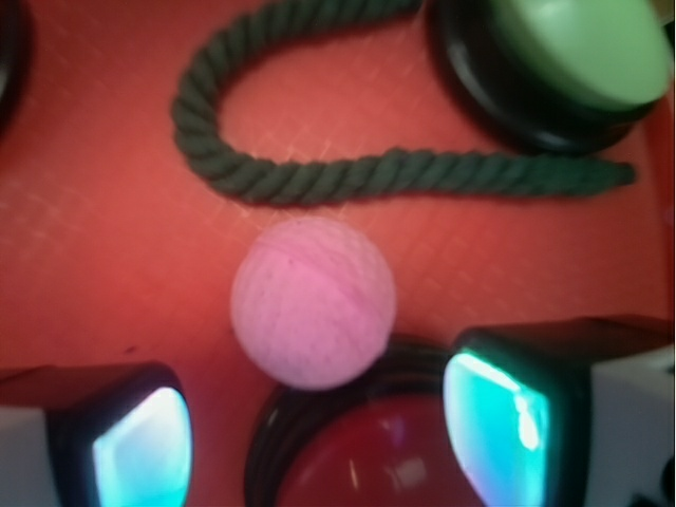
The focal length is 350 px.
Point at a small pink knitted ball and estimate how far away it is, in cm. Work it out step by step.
Pixel: (315, 295)
Edges: (292, 386), (334, 221)
Apparent span = sqrt((334 - 292)**2 + (386 - 221)**2) = 170 px
True span ~ 3.9 cm
Distance = focal length * true span / apparent span = 350 * 3.9 / 170 = 8.0 cm
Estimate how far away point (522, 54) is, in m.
0.09
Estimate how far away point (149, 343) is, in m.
0.10
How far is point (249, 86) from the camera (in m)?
0.11
